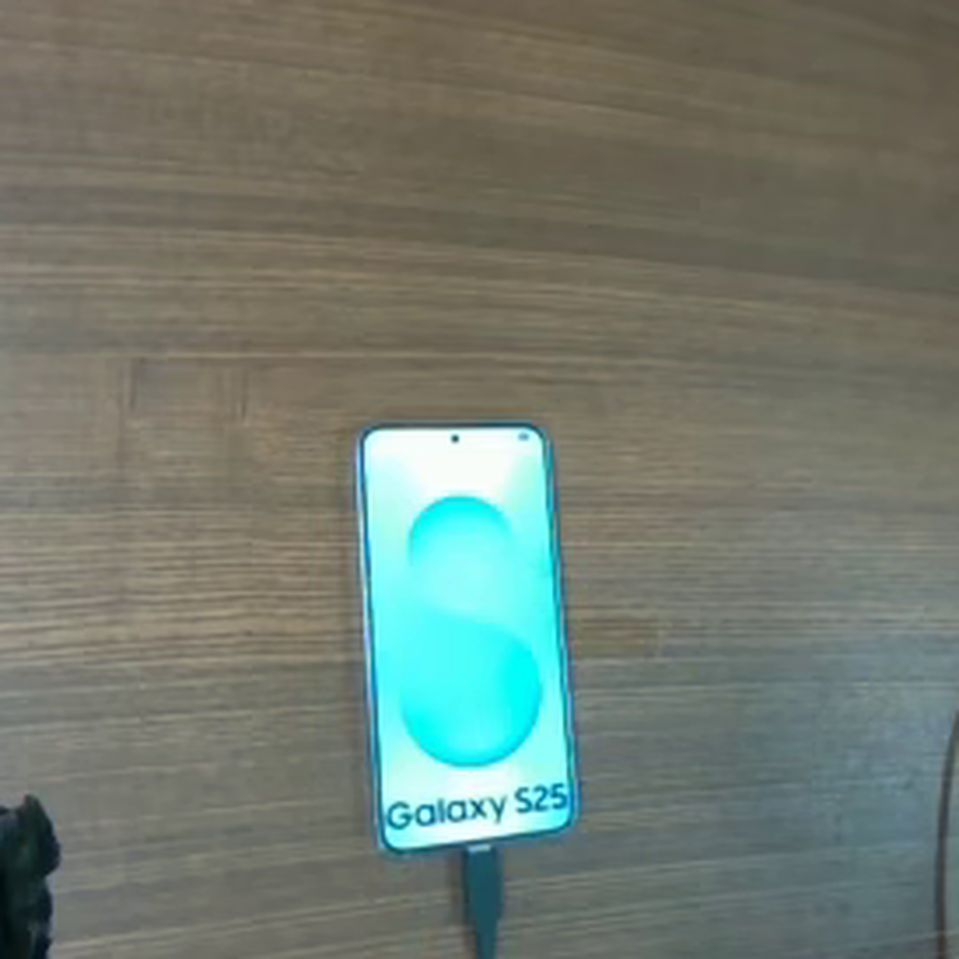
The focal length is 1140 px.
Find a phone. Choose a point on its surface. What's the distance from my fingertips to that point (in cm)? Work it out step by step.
Where the fingertips would meet: at (578, 873), depth ≈ 9.5 cm
Phone: at (467, 666), depth ≈ 39.4 cm
Forward = object depth − fingertip depth = 39.4 − 9.5 = 29.9 cm
Right of the fingertips ≈ -4.2 cm
Down from the fingertips ≈ 3.4 cm
Straight-line distance = √(forward² + right² + down²) = √(29.9² + (-4.2)² + 3.4²) = 30.4 cm
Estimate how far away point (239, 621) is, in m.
0.376
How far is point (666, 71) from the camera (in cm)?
47.9
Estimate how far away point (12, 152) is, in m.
0.376
